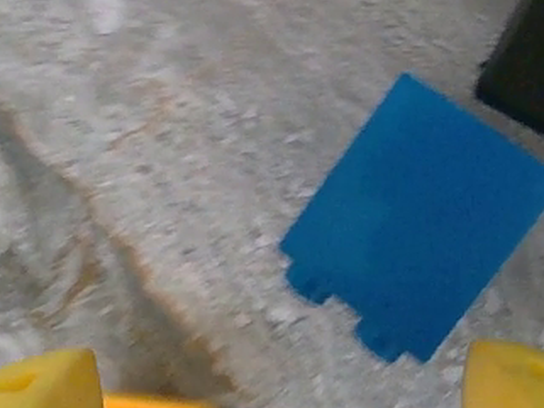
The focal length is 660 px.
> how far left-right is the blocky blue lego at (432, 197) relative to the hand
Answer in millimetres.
That's 25 mm right.
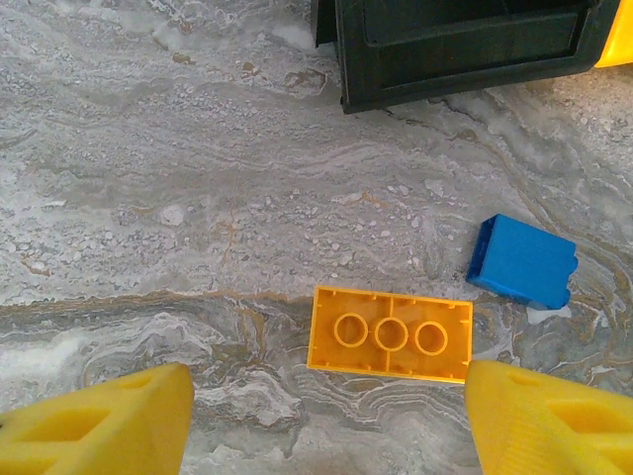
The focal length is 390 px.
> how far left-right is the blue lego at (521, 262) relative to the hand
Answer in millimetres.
That's 86 mm right.
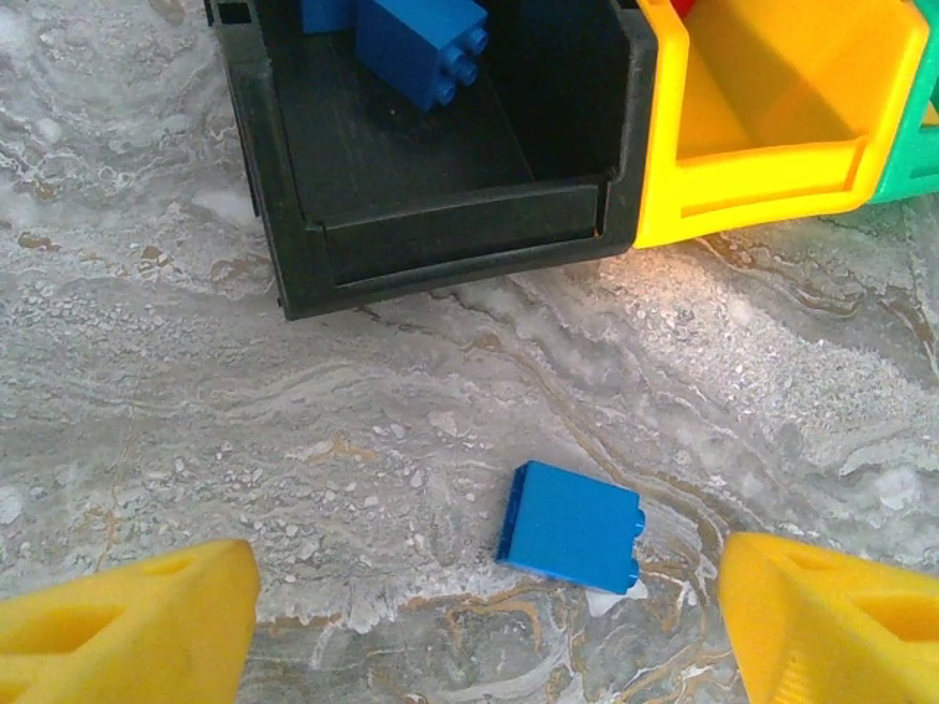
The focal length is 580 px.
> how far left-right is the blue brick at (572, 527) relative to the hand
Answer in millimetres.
That's 27 mm right.
